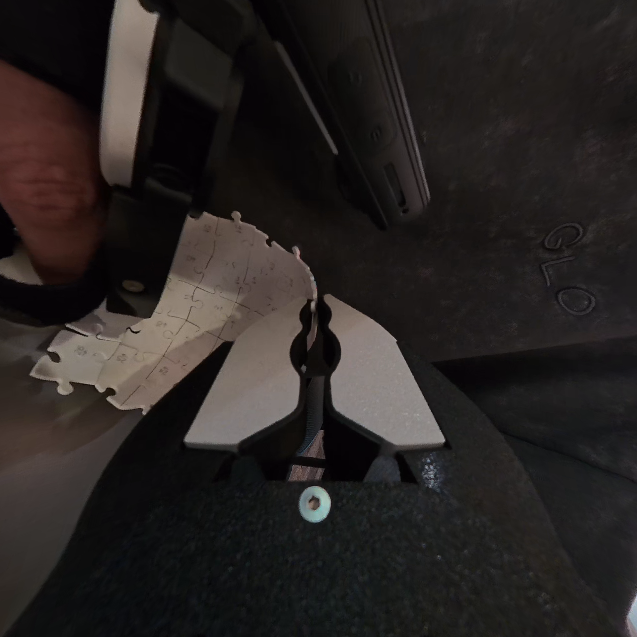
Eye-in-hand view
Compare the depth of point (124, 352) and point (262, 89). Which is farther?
point (262, 89)
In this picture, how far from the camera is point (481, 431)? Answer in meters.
0.066
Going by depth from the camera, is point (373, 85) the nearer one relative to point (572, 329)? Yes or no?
Yes
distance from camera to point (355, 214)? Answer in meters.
0.214
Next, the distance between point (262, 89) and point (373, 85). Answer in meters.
0.157
